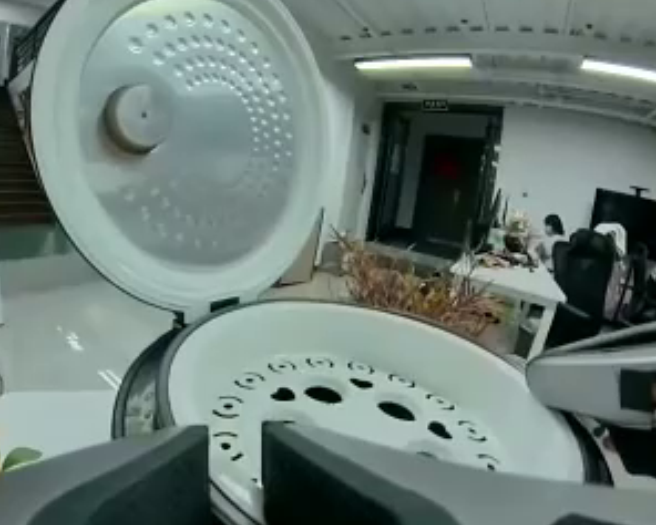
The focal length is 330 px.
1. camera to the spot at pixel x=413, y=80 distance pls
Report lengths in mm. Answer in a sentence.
The camera is separated from the spot at pixel x=413, y=80 by 4259 mm.
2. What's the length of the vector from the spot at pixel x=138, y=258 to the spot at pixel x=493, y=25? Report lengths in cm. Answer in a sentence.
The segment joining the spot at pixel x=138, y=258 and the spot at pixel x=493, y=25 has a length of 384.2 cm.
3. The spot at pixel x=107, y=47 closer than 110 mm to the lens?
No
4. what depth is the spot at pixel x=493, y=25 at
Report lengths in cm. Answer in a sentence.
The spot at pixel x=493, y=25 sits 279.6 cm from the camera.
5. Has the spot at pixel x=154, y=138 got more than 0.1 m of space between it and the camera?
Yes
